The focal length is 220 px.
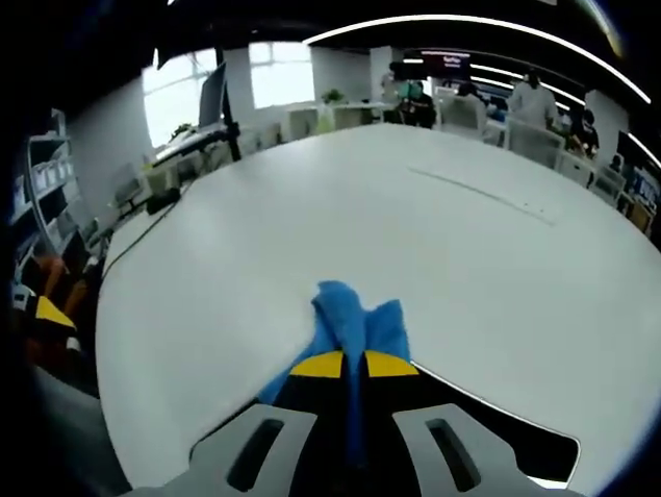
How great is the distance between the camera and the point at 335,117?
10.678ft

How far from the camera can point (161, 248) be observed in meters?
0.259

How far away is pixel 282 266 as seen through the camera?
8.08 inches

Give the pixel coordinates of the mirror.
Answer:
[488, 426]

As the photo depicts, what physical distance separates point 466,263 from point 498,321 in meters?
0.068

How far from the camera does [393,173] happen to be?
366 mm

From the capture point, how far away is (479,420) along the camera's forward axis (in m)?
0.075

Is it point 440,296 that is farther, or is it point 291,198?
point 291,198

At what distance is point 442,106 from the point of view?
1.493m

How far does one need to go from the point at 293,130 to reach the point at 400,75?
7.483ft

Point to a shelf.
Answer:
(40, 197)

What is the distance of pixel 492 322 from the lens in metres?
0.130

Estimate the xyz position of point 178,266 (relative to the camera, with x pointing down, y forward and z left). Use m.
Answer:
(0.020, 0.222, 0.186)

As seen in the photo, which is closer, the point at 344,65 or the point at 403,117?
the point at 403,117

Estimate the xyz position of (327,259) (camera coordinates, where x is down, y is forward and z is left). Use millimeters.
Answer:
(11, 206, 3)

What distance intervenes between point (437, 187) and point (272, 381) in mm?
341

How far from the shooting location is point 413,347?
0.423ft

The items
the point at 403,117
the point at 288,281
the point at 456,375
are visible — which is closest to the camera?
the point at 456,375

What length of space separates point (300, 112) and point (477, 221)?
4381mm

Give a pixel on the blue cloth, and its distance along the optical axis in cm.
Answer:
(353, 320), 11.8 cm
